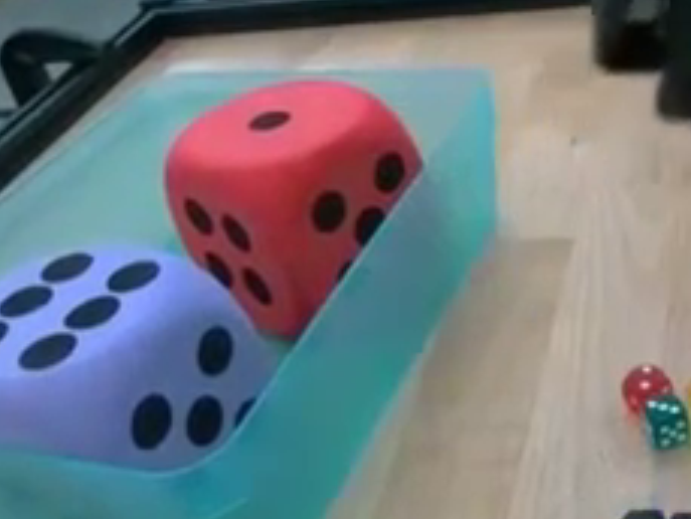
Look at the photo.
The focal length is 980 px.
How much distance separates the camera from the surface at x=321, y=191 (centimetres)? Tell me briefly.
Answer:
Measured from the camera, the surface at x=321, y=191 is 39.3cm away.
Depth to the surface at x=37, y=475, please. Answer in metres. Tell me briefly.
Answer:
Along the camera's viewing axis, the surface at x=37, y=475 is 0.309m out.
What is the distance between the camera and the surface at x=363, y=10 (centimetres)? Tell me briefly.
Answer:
The camera is separated from the surface at x=363, y=10 by 73.2cm.
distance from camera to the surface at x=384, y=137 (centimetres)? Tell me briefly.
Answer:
In this image, the depth of the surface at x=384, y=137 is roughly 40.7cm.
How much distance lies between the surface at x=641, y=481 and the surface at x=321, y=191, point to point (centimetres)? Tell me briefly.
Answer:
distance from the surface at x=641, y=481 to the surface at x=321, y=191 is roughly 16.5cm
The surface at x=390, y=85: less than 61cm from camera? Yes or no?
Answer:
yes
